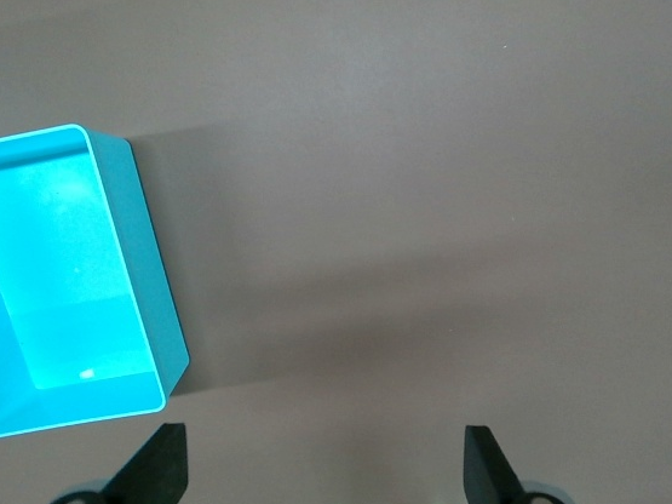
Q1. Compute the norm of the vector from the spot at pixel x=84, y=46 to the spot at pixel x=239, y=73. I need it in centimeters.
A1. It's about 17.8 cm.

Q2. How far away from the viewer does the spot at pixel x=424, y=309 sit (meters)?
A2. I'd estimate 0.593 m.

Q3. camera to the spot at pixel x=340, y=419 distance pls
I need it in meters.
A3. 0.639 m, roughly.

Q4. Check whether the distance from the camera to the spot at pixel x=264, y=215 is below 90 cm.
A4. Yes

